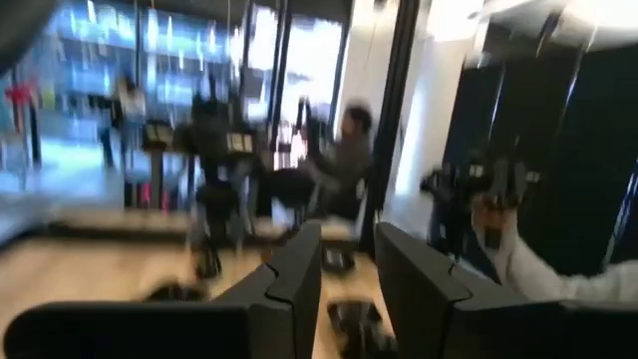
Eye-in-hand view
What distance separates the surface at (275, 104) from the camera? Approximately 3.0 m.
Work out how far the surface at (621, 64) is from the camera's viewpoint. Roughly 1.6 m.
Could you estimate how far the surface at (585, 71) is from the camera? Somewhere near 1.7 m.
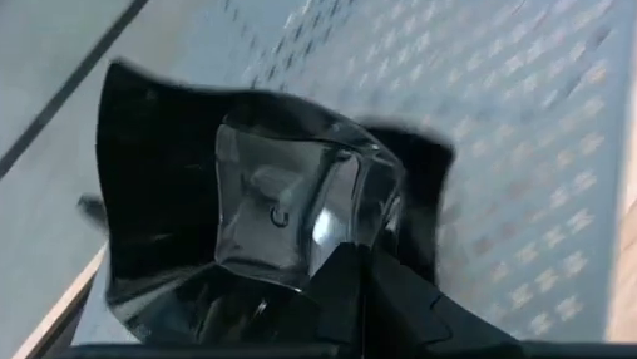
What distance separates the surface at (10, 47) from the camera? Approximately 1.9 m.
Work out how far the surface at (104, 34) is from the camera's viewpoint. Roughly 1.8 m.
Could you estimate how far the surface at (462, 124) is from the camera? Somewhere near 0.2 m.
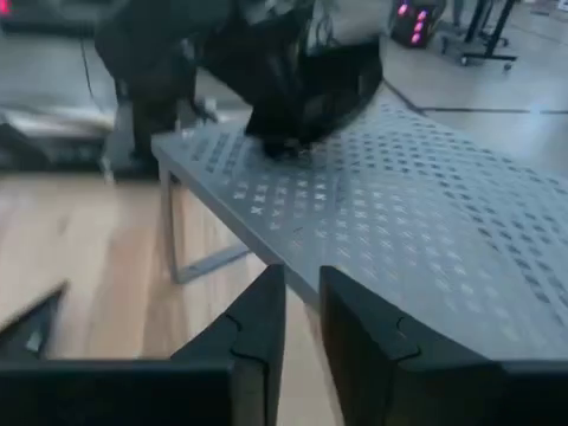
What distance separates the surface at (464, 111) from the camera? Approximately 3.3 m.
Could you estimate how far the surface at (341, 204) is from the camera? Somewhere near 0.2 m.
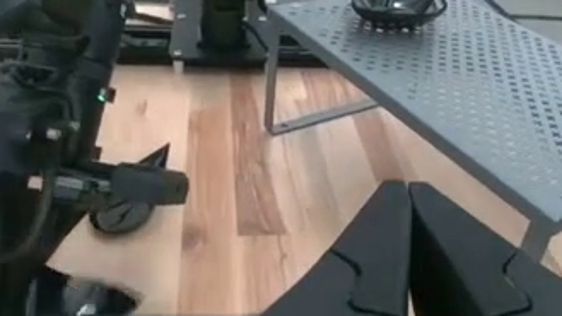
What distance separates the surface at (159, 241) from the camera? Approximately 0.5 m.
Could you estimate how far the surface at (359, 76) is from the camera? Somewhere near 0.4 m.
